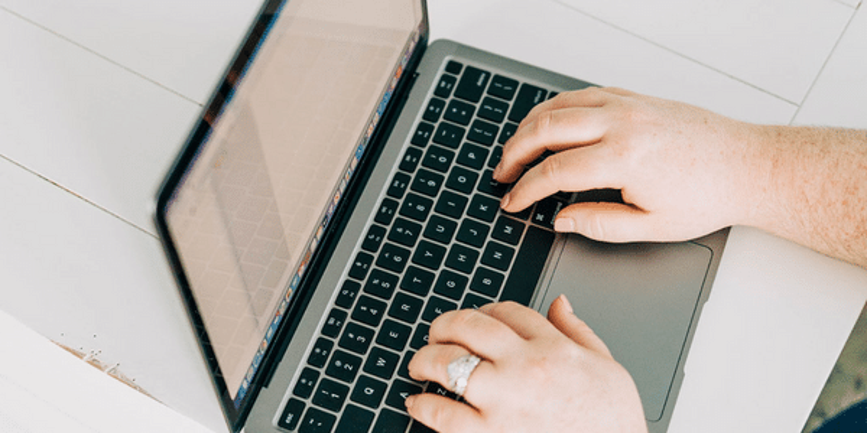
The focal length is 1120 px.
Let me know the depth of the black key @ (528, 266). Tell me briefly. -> Depth: 0.734 m.
